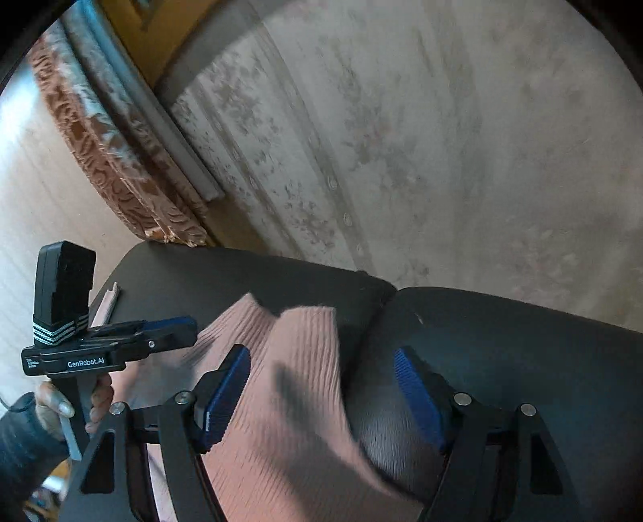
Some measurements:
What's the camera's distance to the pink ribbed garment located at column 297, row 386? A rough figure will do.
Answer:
142 mm or so.
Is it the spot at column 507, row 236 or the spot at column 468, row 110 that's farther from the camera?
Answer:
The spot at column 507, row 236 lies farther out.
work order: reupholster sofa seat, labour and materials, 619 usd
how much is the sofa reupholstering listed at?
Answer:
619 usd
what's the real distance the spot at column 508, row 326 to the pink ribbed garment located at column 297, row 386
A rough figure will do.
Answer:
I'd say 145 mm.
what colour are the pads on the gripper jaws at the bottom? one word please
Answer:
blue
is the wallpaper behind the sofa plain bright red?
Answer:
no, it's a pale greyish wallpaper with faded stripes and a floral pattern.
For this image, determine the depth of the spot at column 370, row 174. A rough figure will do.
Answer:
Roughly 265 mm.
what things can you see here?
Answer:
dark sofa, ribbed knit cloth, curtain, patterned wall, grippers, a hand
